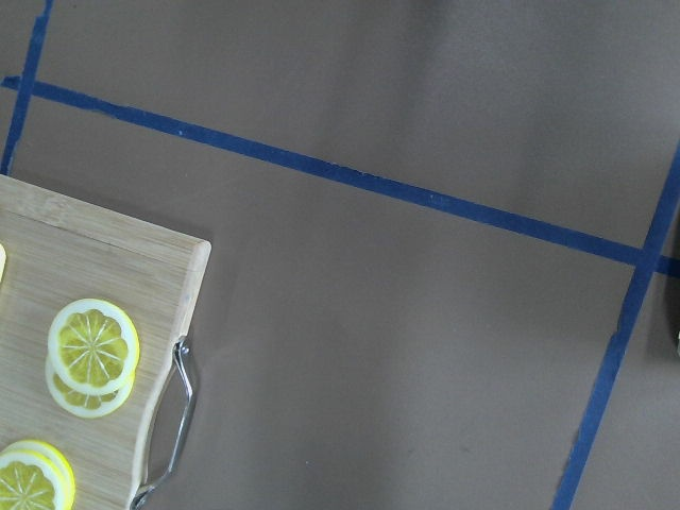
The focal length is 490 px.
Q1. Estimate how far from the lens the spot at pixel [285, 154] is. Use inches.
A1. Somewhere near 11.9 in.

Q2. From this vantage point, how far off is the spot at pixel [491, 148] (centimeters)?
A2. Its depth is about 28.7 cm.

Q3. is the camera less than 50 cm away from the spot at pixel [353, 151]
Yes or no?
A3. Yes

